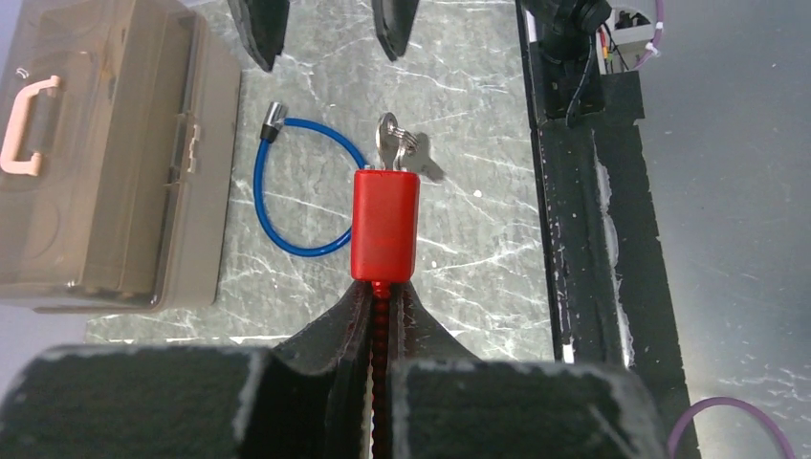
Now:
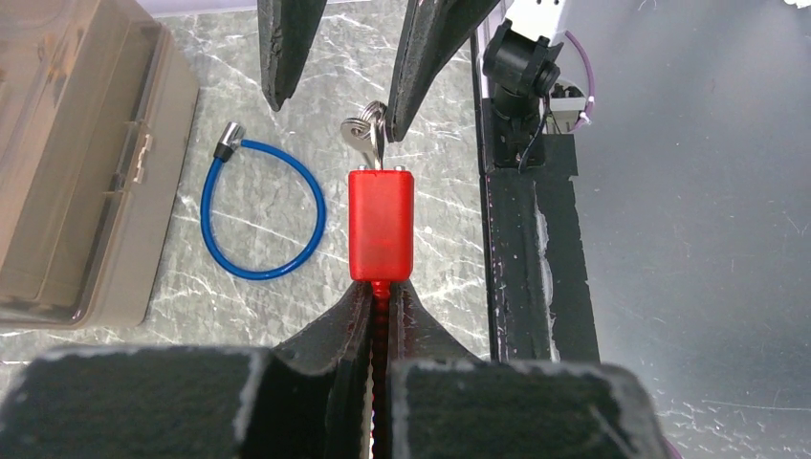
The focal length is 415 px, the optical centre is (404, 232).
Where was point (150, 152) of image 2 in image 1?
[200, 142]
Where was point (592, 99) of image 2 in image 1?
[661, 26]
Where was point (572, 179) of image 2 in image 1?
[637, 123]
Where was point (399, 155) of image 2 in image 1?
[442, 116]
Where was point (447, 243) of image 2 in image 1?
[498, 206]
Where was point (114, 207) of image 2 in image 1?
[173, 198]
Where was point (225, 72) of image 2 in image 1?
hidden
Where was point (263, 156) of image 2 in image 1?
[307, 132]
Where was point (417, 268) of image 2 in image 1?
[468, 234]
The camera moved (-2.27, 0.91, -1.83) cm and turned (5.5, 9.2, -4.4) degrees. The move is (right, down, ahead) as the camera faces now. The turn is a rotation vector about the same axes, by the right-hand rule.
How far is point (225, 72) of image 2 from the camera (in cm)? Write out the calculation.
Match in image 1: hidden, so can't triangulate
Estimated depth ≈ 68.7 cm
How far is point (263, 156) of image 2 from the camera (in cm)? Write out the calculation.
Match in image 1: (307, 132)
Lens distortion: small
Without the rotation = (307, 132) rotated by (-5.5, -9.2, 4.4) degrees = (243, 159)
Shift in x = 243 − 263 = -20 px
Pixels from centre = 243 − 404 = -161 px
Depth = (focal length × move right − pixels from centre × move ahead) / shift = (415 × (-2.27) − (-161) × (-1.83)) / (-20) = (-942.05 − 294.63) / (-20) = -1236.68 / (-20) = 61.8 cm
